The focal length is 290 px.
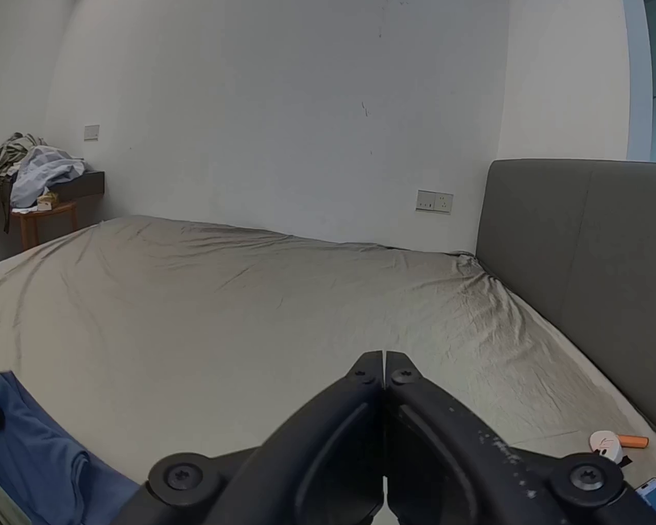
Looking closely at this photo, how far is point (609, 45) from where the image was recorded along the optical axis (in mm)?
377

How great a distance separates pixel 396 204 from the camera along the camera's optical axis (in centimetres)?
135.3

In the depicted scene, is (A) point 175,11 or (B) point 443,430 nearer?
(B) point 443,430

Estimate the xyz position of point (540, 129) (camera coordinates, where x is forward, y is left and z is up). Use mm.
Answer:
(814, -785, 495)

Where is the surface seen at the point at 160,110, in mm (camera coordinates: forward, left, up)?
(1360, 999, 801)

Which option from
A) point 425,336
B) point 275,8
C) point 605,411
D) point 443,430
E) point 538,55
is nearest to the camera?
point 443,430

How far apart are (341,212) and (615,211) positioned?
1144 mm

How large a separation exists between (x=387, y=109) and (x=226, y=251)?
95.4cm

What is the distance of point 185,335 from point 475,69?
156.7 cm

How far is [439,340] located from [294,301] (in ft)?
1.330

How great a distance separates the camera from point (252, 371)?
539mm

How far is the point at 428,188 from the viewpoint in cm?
130.6

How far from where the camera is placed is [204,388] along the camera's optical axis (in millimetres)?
477

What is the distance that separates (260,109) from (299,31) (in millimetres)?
447

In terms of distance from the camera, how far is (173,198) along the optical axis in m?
1.503

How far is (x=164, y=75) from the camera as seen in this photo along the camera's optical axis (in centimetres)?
129.6

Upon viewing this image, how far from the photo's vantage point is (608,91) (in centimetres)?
43.7

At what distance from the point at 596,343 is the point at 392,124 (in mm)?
1197

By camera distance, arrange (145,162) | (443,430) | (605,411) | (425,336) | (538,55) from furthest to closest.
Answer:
(145,162), (538,55), (425,336), (605,411), (443,430)

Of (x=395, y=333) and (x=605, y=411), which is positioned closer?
(x=605, y=411)

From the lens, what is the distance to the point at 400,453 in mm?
80

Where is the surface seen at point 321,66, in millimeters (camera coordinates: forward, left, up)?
(1191, 71, 924)

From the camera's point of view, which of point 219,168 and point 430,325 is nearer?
point 430,325
